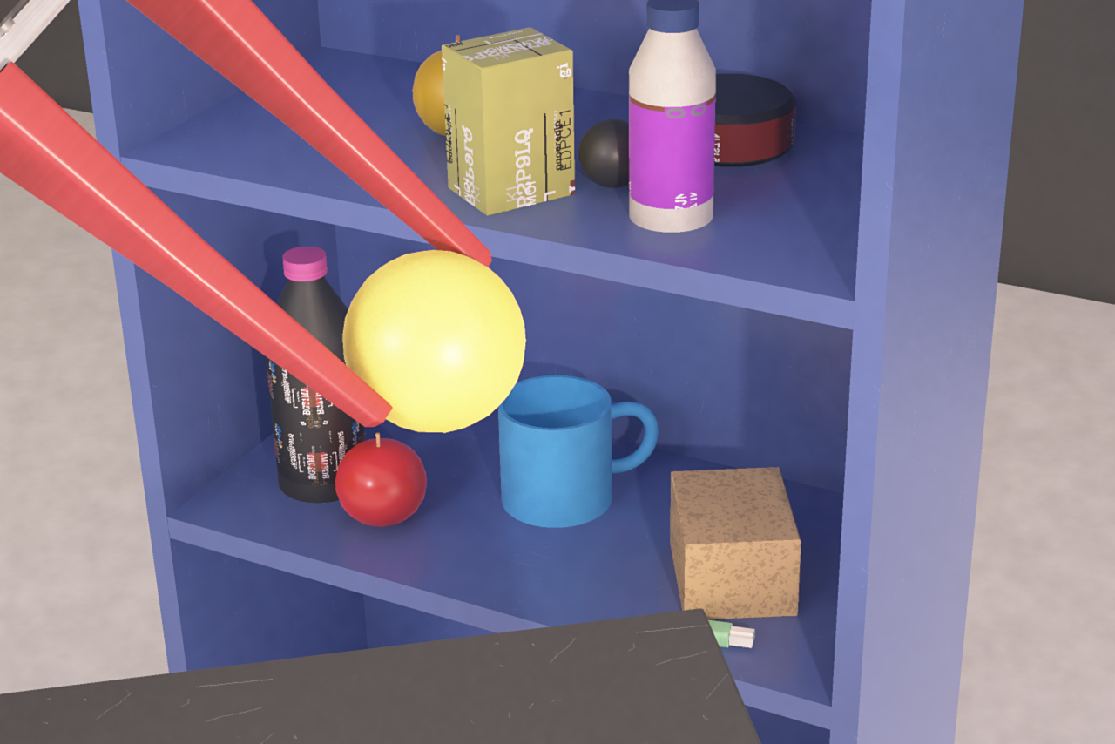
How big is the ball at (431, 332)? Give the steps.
Real span ≈ 4.2 cm
Endpoints: (382, 266), (491, 412)
Span in the image = sqrt((491 - 382)^2 + (412 - 266)^2) = 182 px
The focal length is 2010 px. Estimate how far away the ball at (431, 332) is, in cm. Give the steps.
Depth = focal length * real span / span in the image = 2010 * 4.2 / 182 = 46.4 cm
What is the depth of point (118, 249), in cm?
44.3
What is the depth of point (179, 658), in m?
1.51
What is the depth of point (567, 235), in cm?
119.6
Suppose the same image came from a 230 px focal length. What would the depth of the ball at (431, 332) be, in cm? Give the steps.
Depth = focal length * real span / span in the image = 230 * 4.2 / 182 = 5.3 cm
